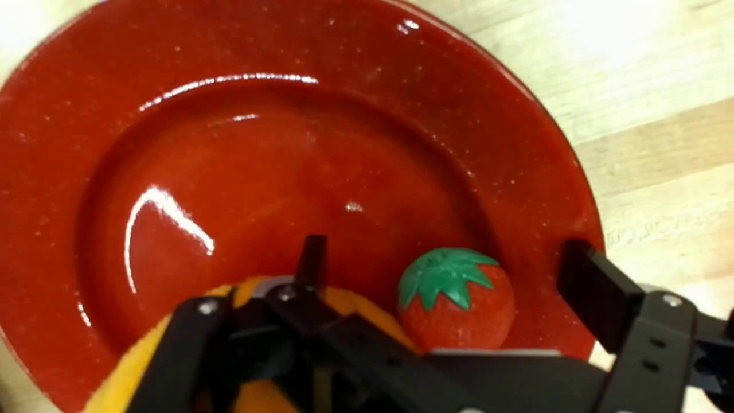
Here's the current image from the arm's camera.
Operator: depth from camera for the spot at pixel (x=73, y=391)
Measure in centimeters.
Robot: The depth is 17.9 cm.
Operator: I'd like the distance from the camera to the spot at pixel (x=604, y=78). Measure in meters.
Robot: It's roughly 0.148 m from the lens.
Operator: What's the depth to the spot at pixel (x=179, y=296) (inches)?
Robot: I'd say 7.2 in.
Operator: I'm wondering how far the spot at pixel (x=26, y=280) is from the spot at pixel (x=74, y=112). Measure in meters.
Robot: approx 0.071 m
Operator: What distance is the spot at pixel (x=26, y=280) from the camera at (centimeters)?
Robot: Somewhere near 16.4 cm.
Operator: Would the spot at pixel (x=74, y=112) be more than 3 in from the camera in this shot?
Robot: yes
